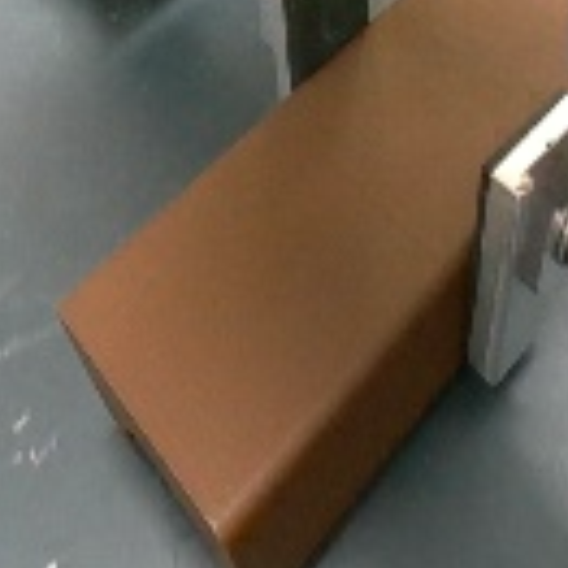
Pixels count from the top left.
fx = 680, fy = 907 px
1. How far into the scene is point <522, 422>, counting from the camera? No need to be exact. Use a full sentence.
The camera's distance to point <522, 422> comes out to 13cm.
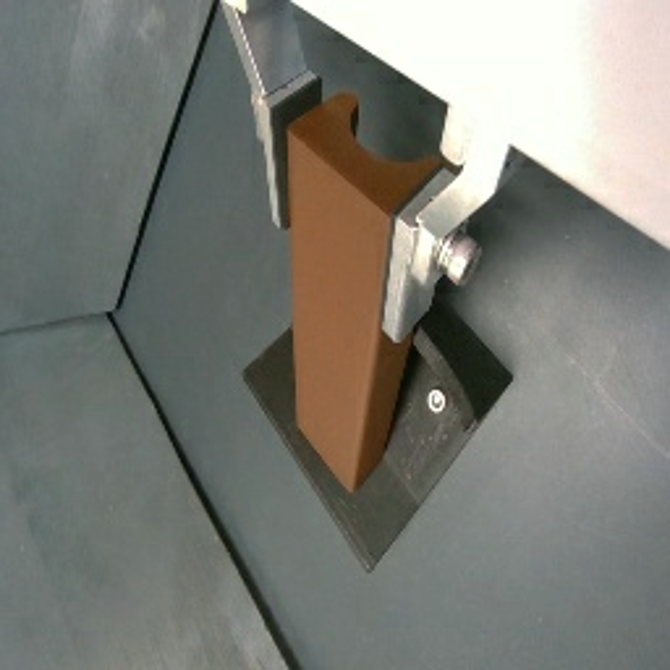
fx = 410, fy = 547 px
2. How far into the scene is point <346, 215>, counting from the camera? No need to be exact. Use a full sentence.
The camera's distance to point <346, 215> comes out to 12cm.
